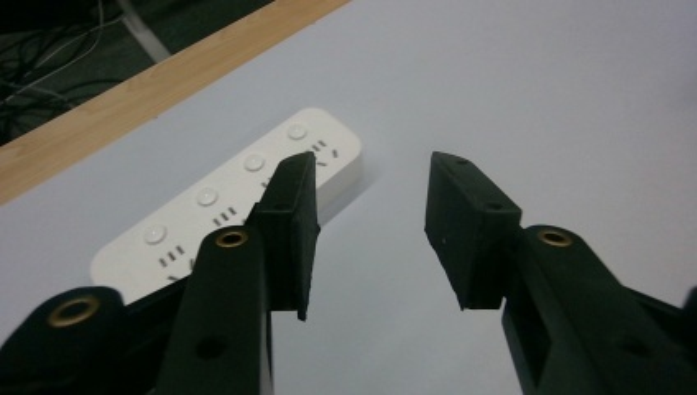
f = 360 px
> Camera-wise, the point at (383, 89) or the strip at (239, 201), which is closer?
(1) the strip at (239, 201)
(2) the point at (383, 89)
1
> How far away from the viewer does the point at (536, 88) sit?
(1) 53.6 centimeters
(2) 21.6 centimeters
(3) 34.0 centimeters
3
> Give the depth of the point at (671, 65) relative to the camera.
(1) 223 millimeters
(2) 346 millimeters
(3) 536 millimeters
2
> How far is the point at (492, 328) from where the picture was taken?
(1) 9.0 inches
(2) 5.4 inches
1
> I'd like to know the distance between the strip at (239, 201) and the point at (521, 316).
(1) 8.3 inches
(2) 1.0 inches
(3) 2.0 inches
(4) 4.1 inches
1
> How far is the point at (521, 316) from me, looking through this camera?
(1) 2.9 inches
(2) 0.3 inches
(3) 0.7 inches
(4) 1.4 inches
1
